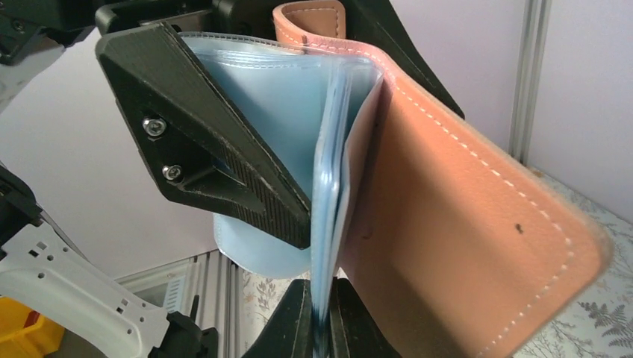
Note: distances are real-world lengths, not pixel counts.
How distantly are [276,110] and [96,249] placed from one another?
768 millimetres

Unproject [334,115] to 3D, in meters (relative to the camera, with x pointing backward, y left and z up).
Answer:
(-0.073, -0.004, 0.015)

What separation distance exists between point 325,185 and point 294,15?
0.267 feet

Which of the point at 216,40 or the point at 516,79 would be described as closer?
the point at 216,40

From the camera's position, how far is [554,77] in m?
0.625

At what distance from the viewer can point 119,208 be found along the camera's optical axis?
643 millimetres

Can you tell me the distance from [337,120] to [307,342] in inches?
1.84

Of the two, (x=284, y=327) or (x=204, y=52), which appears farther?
(x=204, y=52)

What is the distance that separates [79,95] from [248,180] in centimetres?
59.5

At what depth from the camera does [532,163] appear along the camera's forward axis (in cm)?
74.9

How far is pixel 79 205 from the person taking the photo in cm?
62.3

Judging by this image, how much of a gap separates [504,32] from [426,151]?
704mm

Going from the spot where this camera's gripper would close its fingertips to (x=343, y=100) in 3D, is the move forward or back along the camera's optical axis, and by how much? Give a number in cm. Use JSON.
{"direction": "back", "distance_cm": 2.1}

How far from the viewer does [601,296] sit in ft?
1.537

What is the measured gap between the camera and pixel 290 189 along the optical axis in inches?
3.38

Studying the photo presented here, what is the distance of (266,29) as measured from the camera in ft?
0.411

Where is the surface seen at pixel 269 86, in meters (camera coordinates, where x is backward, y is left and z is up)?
(-0.087, 0.013, 0.026)

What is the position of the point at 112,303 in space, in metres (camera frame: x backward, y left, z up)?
(-0.356, 0.231, -0.136)

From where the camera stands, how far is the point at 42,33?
175mm

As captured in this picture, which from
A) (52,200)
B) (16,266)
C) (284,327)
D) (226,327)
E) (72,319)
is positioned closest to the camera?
(284,327)

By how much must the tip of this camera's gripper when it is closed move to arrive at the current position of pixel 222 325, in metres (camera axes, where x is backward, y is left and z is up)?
(-0.475, 0.173, -0.223)

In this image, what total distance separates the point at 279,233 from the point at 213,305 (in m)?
0.595

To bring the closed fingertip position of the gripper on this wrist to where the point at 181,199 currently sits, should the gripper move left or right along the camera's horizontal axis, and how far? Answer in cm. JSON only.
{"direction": "left", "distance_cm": 5.0}

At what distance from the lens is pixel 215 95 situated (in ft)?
0.286

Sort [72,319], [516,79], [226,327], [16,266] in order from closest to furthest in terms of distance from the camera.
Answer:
[16,266], [72,319], [226,327], [516,79]

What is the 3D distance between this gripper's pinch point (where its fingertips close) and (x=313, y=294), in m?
0.023

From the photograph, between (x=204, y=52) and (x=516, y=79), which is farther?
(x=516, y=79)
